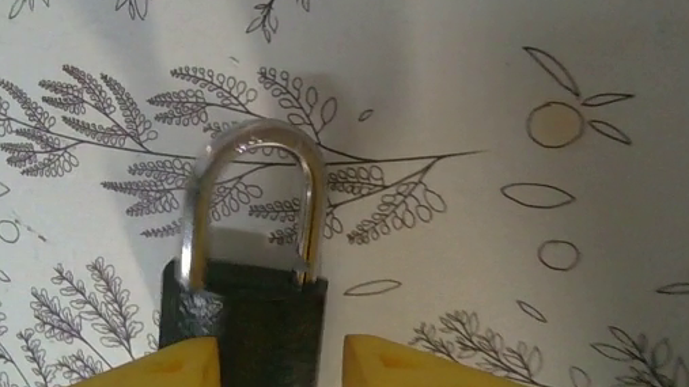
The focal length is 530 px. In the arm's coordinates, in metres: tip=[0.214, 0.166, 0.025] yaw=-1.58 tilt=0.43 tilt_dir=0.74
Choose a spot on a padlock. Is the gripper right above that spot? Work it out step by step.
Padlock: at (261, 311)
Spot straight below the gripper: (287, 355)
Offset right in the picture: about -0.004 m
Offset up in the picture: about 0.008 m
Picture right, in the arm's axes = (cos(yaw), sin(yaw)) = (cos(-1.58), sin(-1.58)) = (-0.009, -1.000)
Picture up, in the arm's axes = (-sin(yaw), cos(yaw)) = (1.000, -0.009)
Move = offset right * picture right + offset up * picture up = -0.004 * (-0.009, -1.000) + 0.008 * (1.000, -0.009) = (0.008, 0.004) m
Target = tip + move = (0.214, 0.166) + (0.008, 0.004) = (0.222, 0.170) m
Distance to move = sqrt(0.008^2 + 0.004^2) = 0.009 m
Lined up (within 0.02 m)? 0.009 < 0.02, so yes
